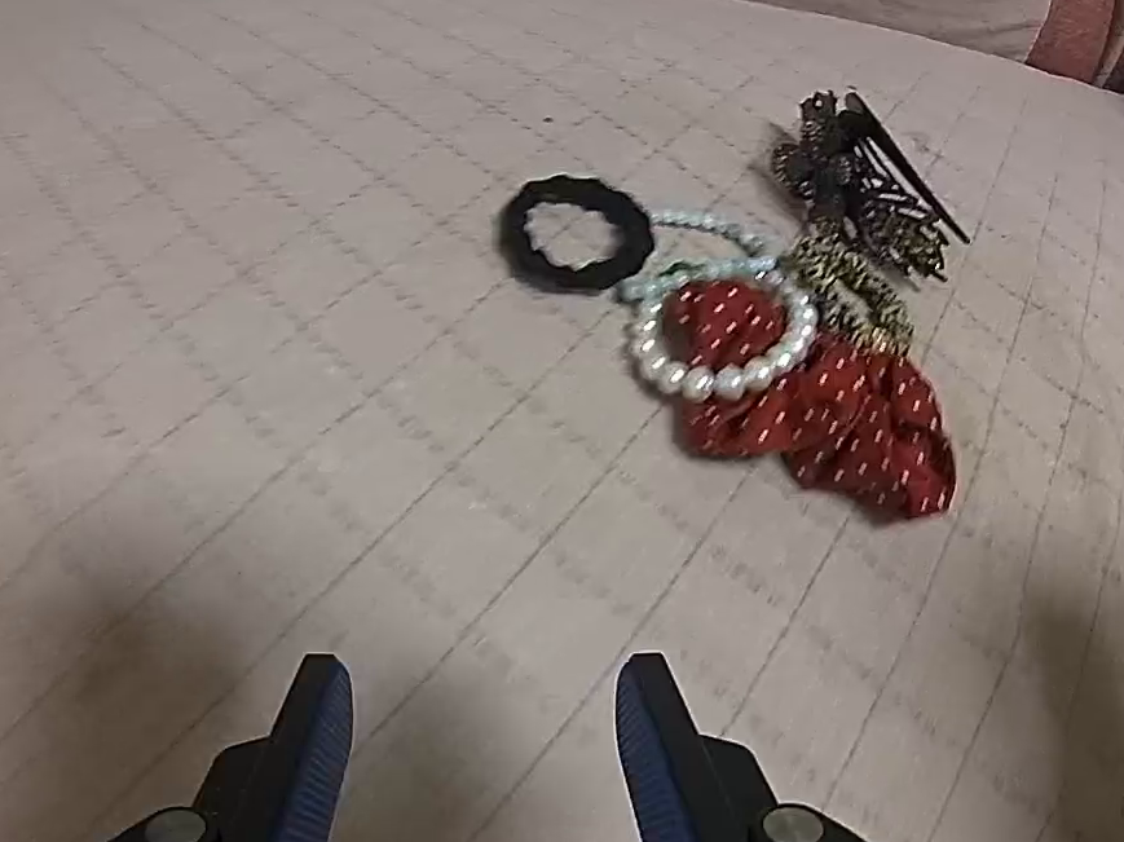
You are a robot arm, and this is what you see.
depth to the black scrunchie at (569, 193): 29 cm
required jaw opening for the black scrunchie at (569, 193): 5 cm
